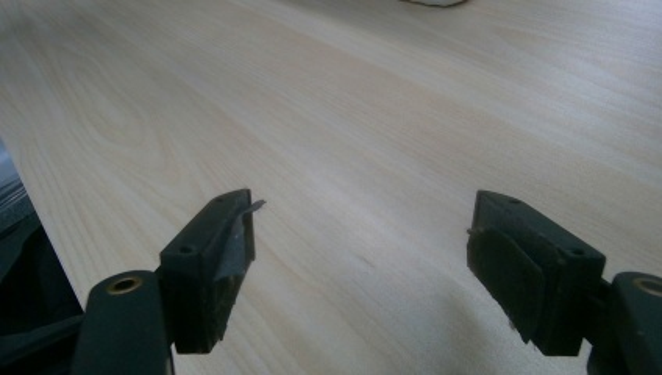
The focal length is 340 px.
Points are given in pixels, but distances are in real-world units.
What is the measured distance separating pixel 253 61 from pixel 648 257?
22.5cm

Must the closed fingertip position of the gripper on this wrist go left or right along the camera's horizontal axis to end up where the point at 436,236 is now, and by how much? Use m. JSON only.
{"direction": "right", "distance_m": 0.034}

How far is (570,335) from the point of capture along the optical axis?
0.068 metres

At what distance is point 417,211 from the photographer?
146 mm

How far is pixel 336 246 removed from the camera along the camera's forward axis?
143 millimetres

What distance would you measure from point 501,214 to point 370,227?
6.8 cm

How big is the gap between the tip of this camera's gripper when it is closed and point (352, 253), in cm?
3.5

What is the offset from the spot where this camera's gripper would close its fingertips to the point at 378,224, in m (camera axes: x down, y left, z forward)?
(0.009, -0.012, 0.033)

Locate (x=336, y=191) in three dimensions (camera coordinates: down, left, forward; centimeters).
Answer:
(0.2, -0.3, 15.9)

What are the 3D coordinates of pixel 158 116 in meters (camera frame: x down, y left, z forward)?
(-0.044, 0.108, 0.212)

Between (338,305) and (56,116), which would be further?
(56,116)

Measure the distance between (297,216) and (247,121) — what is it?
0.241 feet

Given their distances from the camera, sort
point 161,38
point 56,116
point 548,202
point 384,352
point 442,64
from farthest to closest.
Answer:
point 161,38 > point 56,116 > point 442,64 > point 548,202 > point 384,352

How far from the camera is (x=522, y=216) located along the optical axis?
0.078 metres

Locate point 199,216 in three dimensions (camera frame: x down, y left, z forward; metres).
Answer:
(0.007, 0.031, 0.080)

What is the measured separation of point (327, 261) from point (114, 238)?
0.352ft

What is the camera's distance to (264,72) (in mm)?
219

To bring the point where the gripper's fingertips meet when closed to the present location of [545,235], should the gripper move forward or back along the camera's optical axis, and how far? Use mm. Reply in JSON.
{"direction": "back", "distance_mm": 43}

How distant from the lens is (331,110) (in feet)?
0.621

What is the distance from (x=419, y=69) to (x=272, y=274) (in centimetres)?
14.0

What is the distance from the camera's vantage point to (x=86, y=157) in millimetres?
202

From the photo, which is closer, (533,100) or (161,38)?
(533,100)

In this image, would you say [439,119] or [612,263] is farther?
[439,119]

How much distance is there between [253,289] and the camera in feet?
0.455

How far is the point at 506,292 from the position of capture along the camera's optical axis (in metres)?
0.080

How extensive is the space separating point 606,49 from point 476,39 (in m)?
0.066

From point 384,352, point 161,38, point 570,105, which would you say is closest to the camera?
point 384,352
